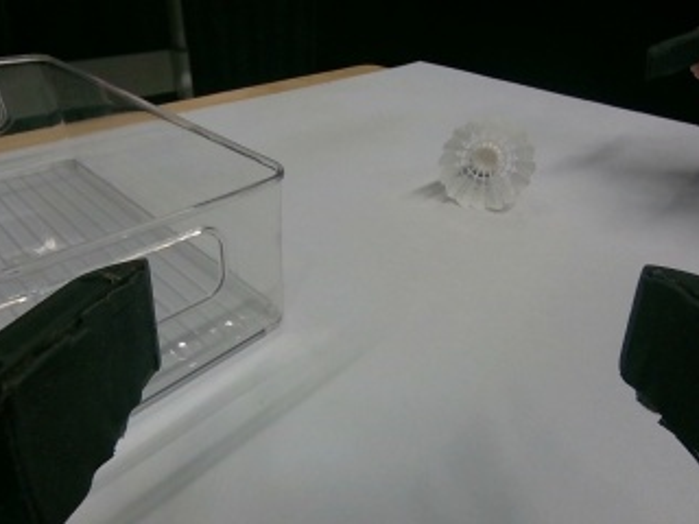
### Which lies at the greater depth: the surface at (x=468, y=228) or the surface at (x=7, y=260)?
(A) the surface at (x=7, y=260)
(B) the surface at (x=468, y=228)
(B) the surface at (x=468, y=228)

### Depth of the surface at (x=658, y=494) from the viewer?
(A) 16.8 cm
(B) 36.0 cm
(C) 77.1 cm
(A) 16.8 cm

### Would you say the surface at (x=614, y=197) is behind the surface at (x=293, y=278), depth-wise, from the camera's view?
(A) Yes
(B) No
(A) Yes

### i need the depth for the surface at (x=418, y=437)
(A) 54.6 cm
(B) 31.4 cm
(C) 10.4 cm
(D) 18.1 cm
(D) 18.1 cm

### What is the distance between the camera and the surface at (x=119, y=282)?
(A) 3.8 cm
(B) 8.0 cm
(B) 8.0 cm

